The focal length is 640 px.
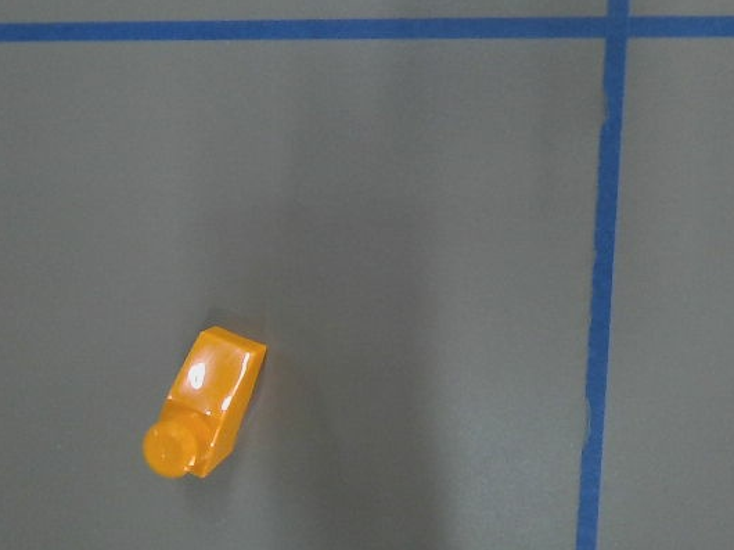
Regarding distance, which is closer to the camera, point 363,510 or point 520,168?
point 520,168

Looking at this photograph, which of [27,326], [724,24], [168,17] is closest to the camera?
[724,24]

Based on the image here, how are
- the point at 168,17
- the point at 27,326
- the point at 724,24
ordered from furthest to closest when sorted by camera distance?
the point at 27,326 → the point at 168,17 → the point at 724,24

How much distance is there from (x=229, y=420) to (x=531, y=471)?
15.4 cm

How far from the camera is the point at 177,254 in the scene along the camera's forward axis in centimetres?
34.3

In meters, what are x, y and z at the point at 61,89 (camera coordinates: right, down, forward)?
(-0.165, -0.100, 0.346)

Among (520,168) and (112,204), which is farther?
(112,204)

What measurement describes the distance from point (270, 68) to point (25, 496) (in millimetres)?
276

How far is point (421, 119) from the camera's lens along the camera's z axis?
0.321m

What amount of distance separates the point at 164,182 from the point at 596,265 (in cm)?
22.7

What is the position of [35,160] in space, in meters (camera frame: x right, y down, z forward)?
(-0.181, -0.063, 0.351)

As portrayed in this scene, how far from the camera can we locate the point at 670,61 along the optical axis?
30.2 centimetres

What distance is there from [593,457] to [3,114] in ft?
1.188

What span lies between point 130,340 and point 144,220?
0.065 m

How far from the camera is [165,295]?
0.346m

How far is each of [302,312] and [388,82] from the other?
0.126 m

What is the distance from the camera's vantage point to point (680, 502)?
0.315 meters

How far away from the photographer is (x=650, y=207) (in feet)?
1.010

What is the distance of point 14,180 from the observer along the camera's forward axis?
35.4 centimetres

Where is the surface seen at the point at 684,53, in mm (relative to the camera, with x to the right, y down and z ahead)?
(151, -105, 301)

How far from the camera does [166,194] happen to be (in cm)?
34.2

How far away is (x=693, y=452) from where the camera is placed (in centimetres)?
31.3
